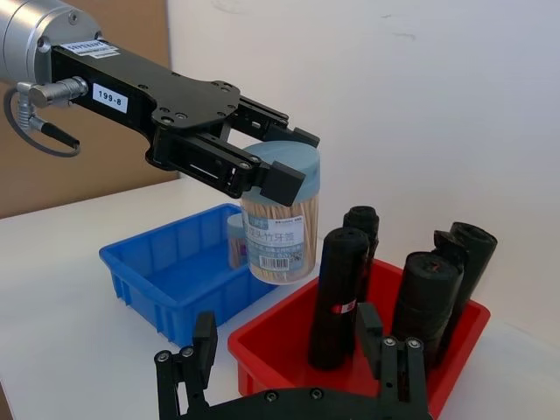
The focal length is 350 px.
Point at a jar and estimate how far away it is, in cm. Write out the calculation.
Position in the image: (281, 232)
Opposite edges: (242, 210), (318, 214)
Size in the image = √((318 − 242)² + (214 − 210)²) = 76 px
Actual size ≈ 4.5 cm
Depth = focal length × actual size ÷ size in the image = 350 × 4.5 ÷ 76 = 20.7 cm
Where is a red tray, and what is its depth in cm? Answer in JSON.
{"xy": [269, 346], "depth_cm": 37.0}
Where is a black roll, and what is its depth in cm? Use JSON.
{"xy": [346, 244], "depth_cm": 31.4}
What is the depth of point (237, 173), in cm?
16.0
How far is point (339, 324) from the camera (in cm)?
34.9
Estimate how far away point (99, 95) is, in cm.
18.1
